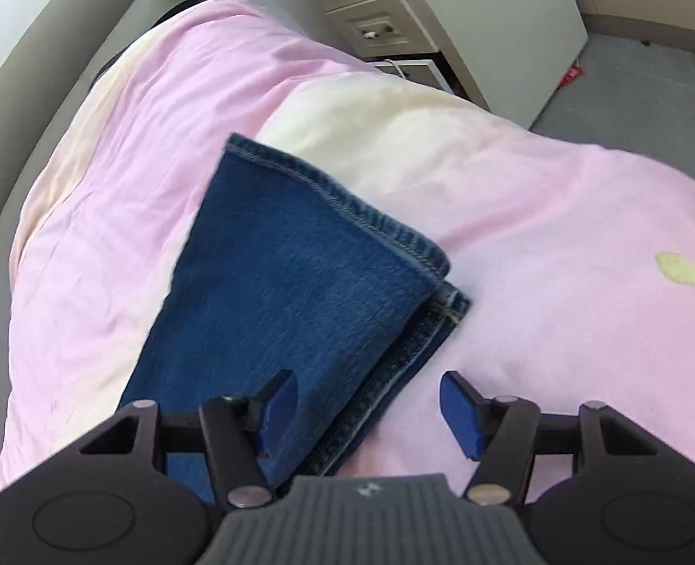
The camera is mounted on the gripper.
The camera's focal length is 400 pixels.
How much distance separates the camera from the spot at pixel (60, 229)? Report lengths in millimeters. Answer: I'd say 563 mm.
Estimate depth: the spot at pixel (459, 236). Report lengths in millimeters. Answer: Approximately 210 mm.
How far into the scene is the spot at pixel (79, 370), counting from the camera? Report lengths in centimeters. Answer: It's roughly 45.6 cm from the lens.
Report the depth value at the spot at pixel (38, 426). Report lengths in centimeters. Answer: 49.0 cm from the camera.
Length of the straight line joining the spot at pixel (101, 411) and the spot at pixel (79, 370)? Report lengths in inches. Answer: It's about 5.0 in.
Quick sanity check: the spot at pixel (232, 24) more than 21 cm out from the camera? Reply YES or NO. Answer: YES
